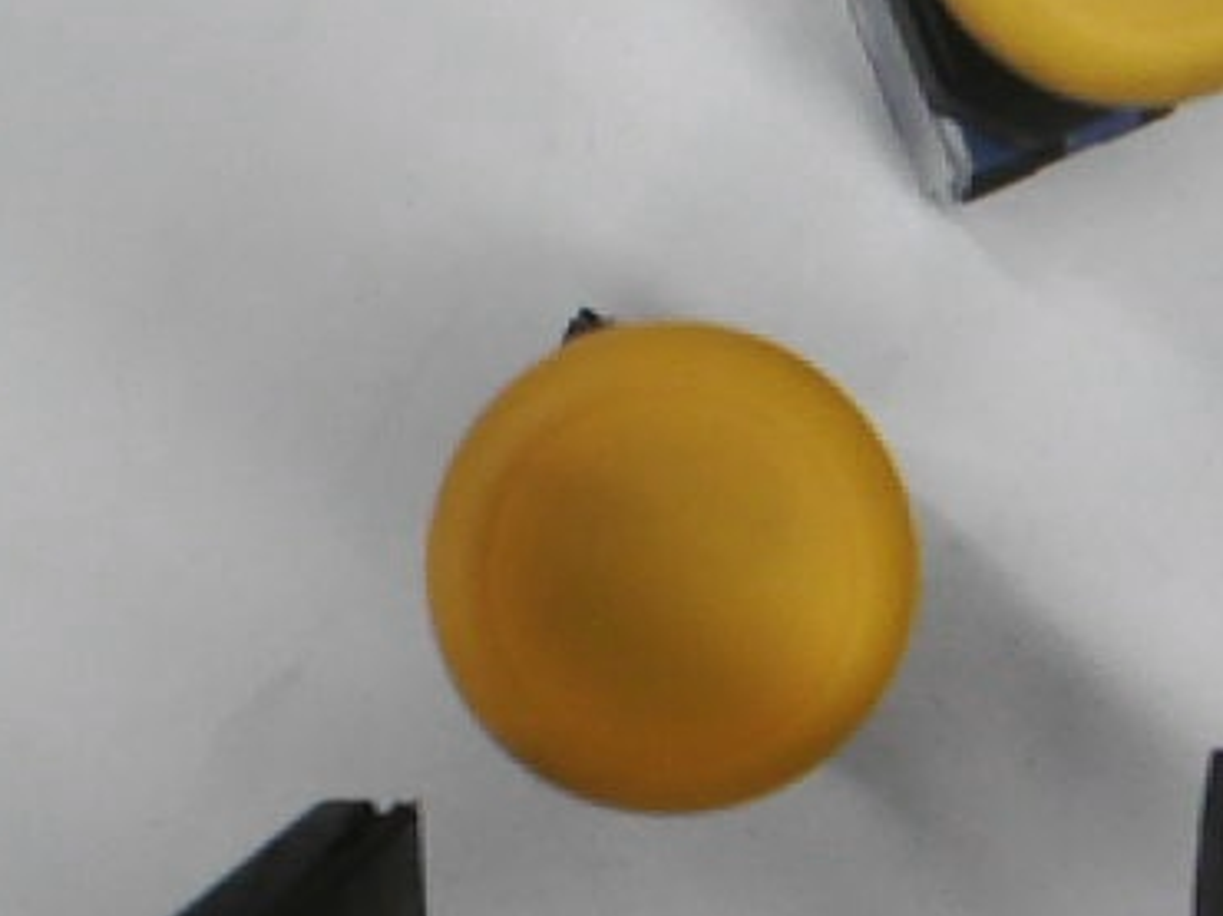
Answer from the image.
How wide is the yellow button at (675, 550), so I know how far to open the claw? Looks like 3.8 cm.
Where along the depth axis is the yellow button at (675, 550), counting from the camera? That's 12.5 cm.
